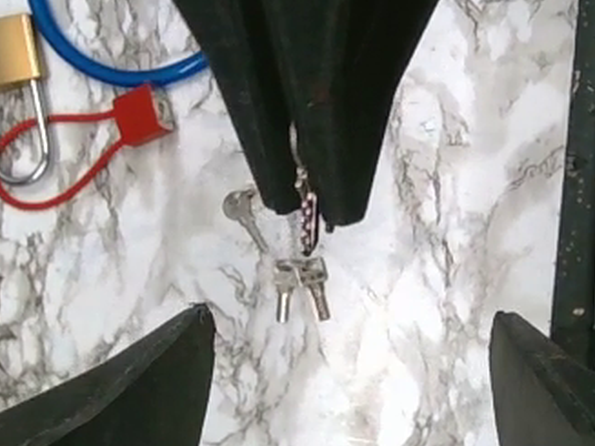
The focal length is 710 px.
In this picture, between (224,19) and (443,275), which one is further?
(443,275)

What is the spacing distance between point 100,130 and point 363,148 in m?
0.40

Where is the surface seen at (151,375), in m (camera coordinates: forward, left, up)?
(0.111, 0.022, -0.023)

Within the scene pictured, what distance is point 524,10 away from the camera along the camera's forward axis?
0.44m

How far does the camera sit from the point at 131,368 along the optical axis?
11.2 centimetres

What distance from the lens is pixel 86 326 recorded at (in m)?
0.51

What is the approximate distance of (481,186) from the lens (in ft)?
1.46

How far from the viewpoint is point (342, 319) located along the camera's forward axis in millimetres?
464

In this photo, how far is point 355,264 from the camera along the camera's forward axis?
0.46 metres

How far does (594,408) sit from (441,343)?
14.47 inches

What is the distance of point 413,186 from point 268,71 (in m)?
0.34

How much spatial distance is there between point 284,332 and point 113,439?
1.283 feet

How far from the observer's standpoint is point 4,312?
1.713 feet

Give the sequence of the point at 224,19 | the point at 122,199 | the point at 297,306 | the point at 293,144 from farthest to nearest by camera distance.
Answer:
1. the point at 122,199
2. the point at 297,306
3. the point at 293,144
4. the point at 224,19

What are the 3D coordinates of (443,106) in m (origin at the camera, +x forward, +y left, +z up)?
(0.452, -0.094, 0.075)

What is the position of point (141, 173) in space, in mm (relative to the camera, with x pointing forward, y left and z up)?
(500, 104, 33)

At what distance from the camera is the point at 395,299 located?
456 mm

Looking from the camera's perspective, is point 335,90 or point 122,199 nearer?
point 335,90

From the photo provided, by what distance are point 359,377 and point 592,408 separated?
0.38 meters

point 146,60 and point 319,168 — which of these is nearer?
point 319,168

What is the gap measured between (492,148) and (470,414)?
170mm

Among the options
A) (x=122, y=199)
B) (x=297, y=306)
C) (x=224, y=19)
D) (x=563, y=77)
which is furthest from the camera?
(x=122, y=199)

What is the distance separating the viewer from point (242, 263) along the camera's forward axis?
1.578ft
